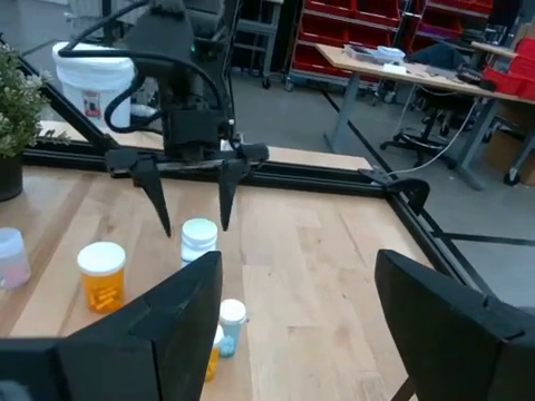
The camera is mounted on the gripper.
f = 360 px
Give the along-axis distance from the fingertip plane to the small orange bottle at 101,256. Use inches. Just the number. 8.8
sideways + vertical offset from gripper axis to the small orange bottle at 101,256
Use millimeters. left by 174 and down by 122
